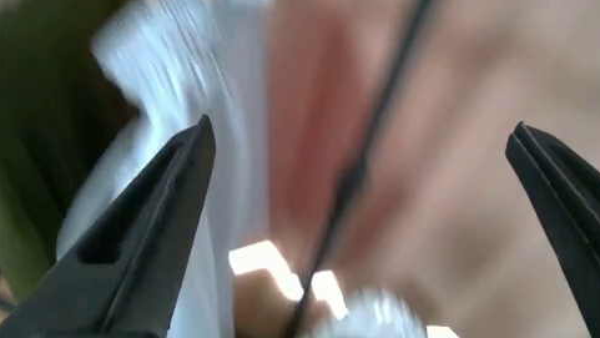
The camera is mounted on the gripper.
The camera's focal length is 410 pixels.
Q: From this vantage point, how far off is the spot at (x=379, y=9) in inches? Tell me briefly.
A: Approximately 24.7 inches.
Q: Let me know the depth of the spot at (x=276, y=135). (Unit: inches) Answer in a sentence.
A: The spot at (x=276, y=135) sits about 35.9 inches away.
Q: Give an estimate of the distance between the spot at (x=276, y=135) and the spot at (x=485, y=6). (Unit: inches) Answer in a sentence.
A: They're about 19.8 inches apart.
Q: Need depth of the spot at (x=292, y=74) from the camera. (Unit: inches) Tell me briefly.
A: 30.4 inches from the camera.
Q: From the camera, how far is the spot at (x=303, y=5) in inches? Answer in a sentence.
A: I'd estimate 25.9 inches.
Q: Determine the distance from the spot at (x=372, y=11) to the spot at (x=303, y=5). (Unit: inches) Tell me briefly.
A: 4.5 inches or so.
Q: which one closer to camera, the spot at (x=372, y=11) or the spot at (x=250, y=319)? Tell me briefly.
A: the spot at (x=372, y=11)
